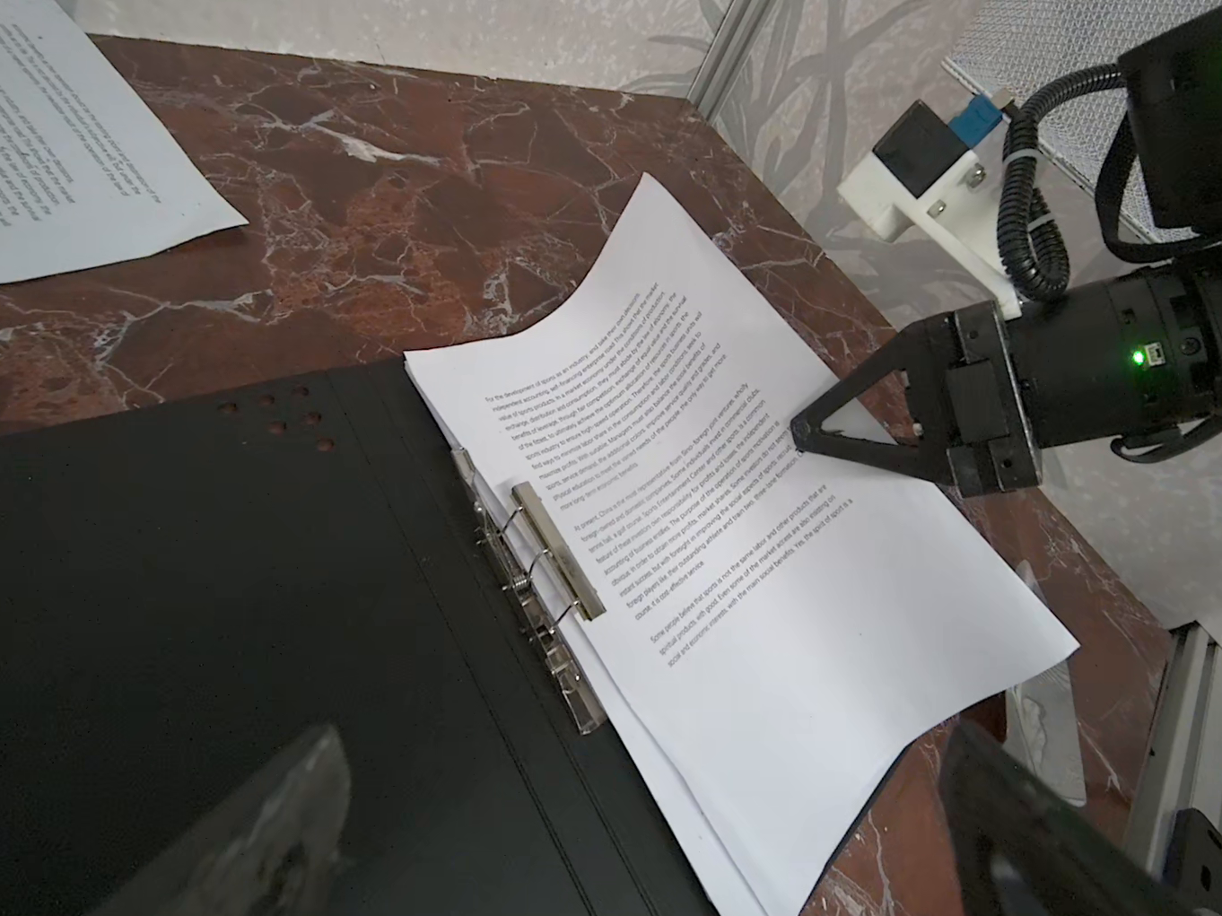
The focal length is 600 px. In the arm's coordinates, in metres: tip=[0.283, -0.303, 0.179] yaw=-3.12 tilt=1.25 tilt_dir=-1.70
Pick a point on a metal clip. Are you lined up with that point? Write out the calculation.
Metal clip: pixel (558, 551)
Going straight down, the gripper lands at: (430, 905)
Offset right in the image: about 0.026 m
Offset up in the image: about 0.118 m
Image right, in the arm's axes = (cos(yaw), sin(yaw)) = (cos(-3.12), sin(-3.12)) = (-1.000, -0.022)
Image up, in the arm's axes = (-sin(yaw), cos(yaw)) = (0.022, -1.000)
Move = offset right * image right + offset up * image up = 0.026 * (-1.000, -0.022) + 0.118 * (0.022, -1.000) = (-0.023, -0.119) m
Goal = tip + move = (0.283, -0.303) + (-0.023, -0.119) = (0.260, -0.422) m
Length of the move = sqrt((-0.023)^2 + (-0.119)^2) = 0.121 m
Lined up (within 0.02 m)? 0.121 >= 0.02, so no
